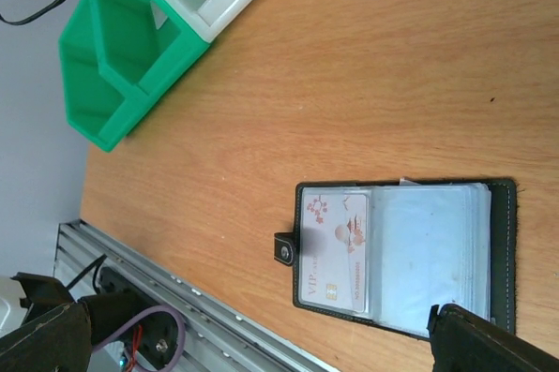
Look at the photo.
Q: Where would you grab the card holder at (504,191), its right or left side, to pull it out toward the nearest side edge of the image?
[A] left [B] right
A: B
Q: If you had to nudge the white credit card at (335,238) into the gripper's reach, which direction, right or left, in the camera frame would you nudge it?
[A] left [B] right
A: A
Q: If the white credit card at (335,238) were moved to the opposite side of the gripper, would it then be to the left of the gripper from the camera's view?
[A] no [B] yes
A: B
